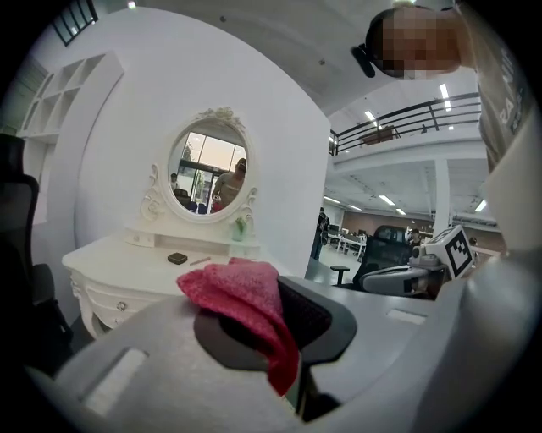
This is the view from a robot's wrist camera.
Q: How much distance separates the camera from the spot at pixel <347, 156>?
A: Roughly 111.4 inches.
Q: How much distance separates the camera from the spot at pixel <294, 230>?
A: Roughly 39.0 inches.
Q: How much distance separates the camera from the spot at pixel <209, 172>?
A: Roughly 28.2 inches.
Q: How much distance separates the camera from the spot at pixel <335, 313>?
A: Roughly 1.7 inches.
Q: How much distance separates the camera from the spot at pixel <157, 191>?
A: Roughly 22.0 inches.
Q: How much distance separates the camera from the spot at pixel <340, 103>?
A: Roughly 129.2 inches.
